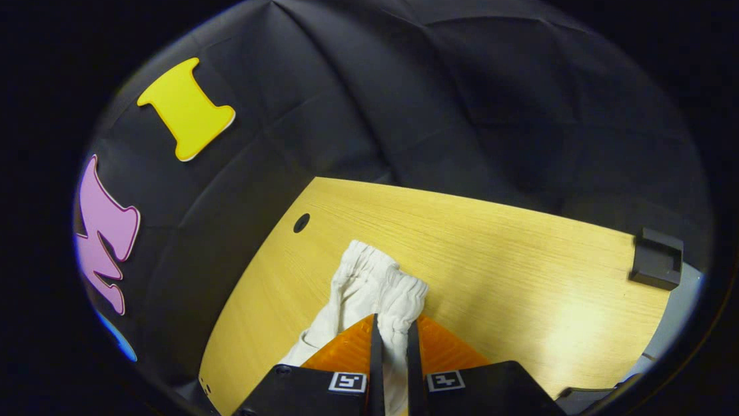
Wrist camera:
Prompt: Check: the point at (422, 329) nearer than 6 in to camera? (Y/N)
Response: Y

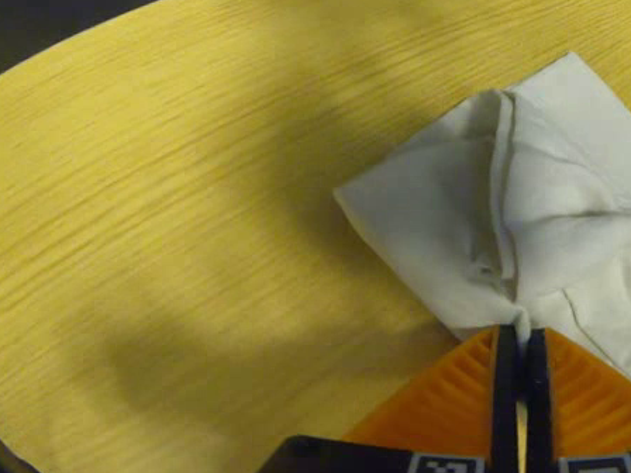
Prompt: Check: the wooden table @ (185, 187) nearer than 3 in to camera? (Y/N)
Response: N

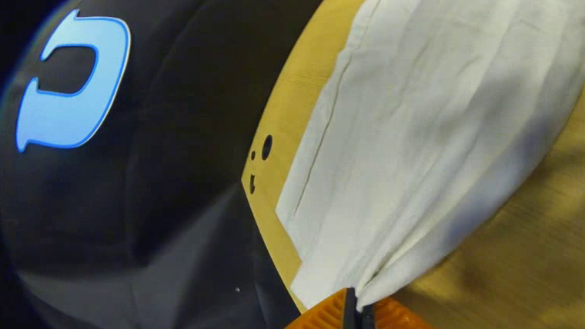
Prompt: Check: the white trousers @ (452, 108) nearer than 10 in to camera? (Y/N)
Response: Y

